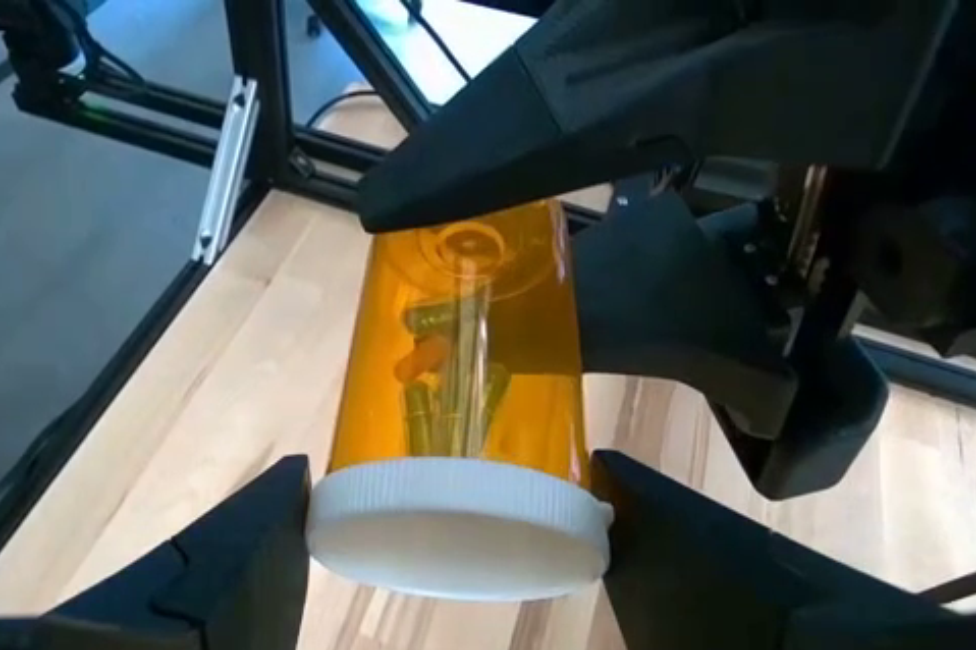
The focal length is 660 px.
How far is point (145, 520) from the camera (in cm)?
42.3
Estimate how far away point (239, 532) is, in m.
0.076
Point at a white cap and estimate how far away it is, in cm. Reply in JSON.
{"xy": [339, 534], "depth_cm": 9.2}
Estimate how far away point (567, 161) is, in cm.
9.8
